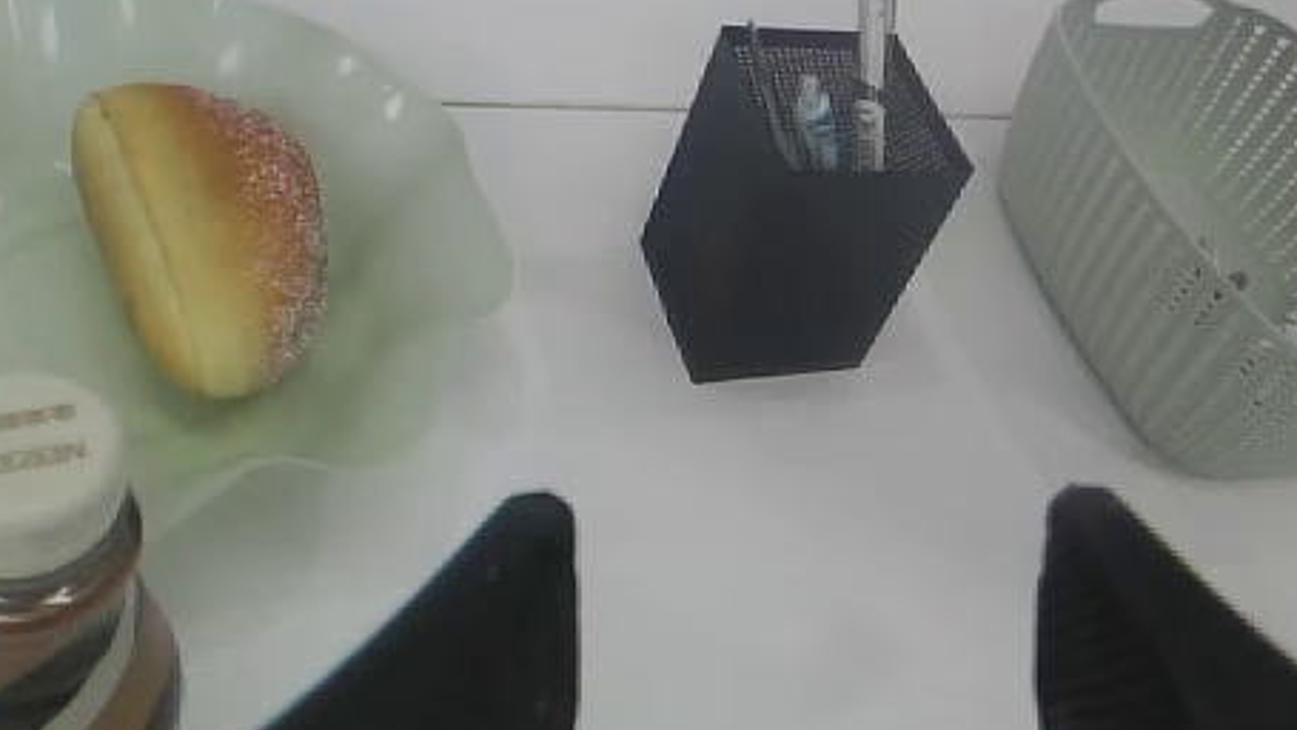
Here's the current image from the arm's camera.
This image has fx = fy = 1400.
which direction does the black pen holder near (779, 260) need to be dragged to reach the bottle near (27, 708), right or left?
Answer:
Left
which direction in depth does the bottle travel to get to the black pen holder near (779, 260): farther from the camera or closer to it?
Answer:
Farther
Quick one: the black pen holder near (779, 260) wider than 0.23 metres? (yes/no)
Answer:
No
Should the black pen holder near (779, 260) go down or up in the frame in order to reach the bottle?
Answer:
Down
